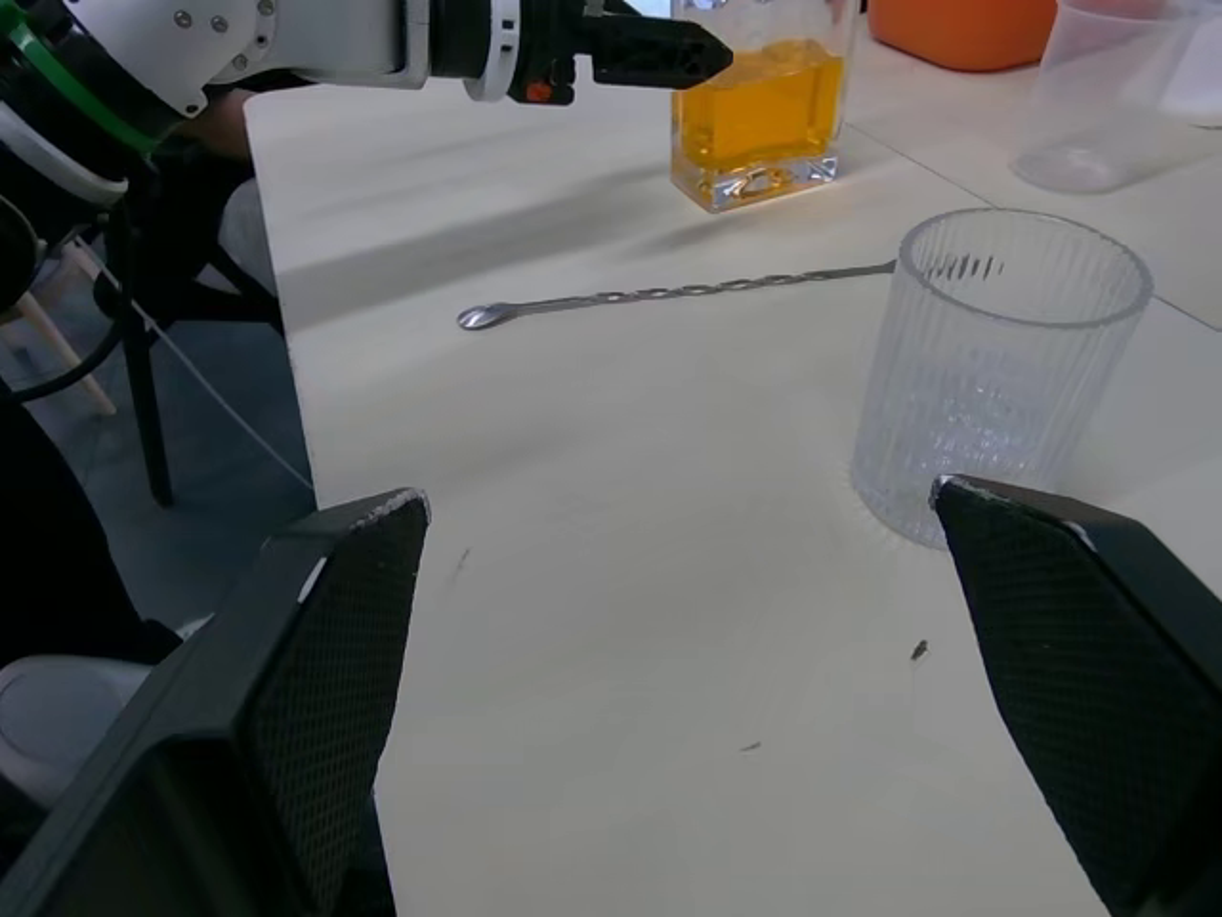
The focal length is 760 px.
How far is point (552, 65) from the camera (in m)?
0.346
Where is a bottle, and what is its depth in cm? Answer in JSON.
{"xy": [753, 132], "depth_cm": 40.6}
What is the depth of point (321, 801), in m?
0.067
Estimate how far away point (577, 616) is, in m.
0.242
